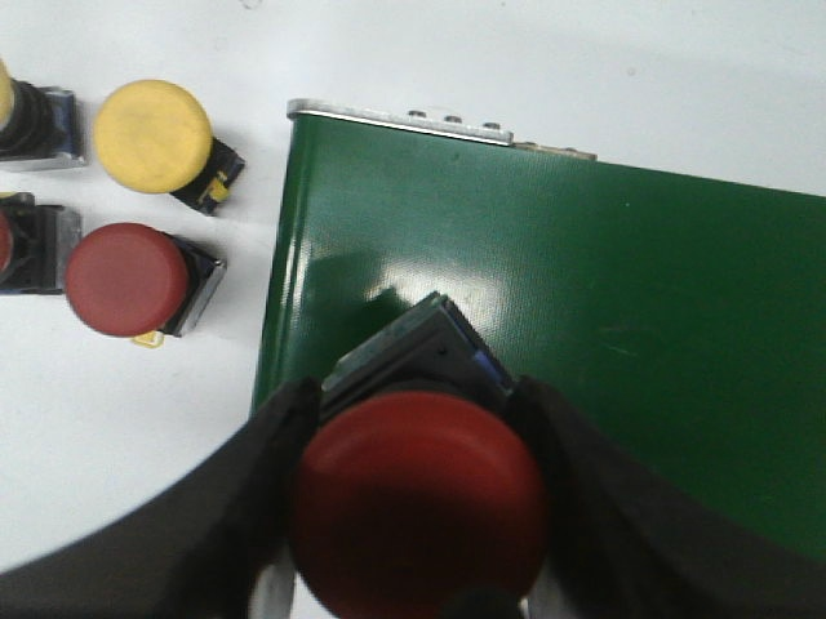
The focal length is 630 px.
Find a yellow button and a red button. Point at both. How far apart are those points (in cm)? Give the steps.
Yellow button: at (152, 132), depth ≈ 21.2 cm
Red button: at (127, 277), depth ≈ 21.1 cm
Gap in the image plane ≈ 4.9 cm
Depth gap = 21.2 - 21.1 = 0.1 cm
Straight-line distance = sqrt(gap in the image plane^2 + depth gap^2) = sqrt(4.9^2 + 0.1^2) = 4.9 cm
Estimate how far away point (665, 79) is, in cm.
31.2
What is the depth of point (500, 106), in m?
0.303
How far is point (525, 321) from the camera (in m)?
0.233
